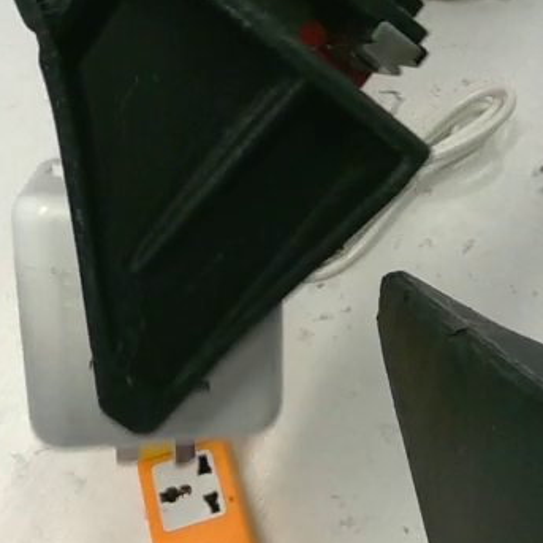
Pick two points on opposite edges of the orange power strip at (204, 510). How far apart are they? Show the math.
True span ≈ 5.0 cm
Endpoints: (147, 521), (242, 504)
Apparent span = sqrt((242 - 147)^2 + (521 - 504)^2) = 97 px
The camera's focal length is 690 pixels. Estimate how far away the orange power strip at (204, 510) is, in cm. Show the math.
Depth = focal length * true span / apparent span = 690 * 5.0 / 97 = 35.6 cm
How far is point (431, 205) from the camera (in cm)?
43.4
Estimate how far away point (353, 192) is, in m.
0.110
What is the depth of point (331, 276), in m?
0.427
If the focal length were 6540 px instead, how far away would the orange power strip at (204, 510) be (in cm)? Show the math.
Depth = focal length * true span / apparent span = 6540 * 5.0 / 97 = 337.1 cm
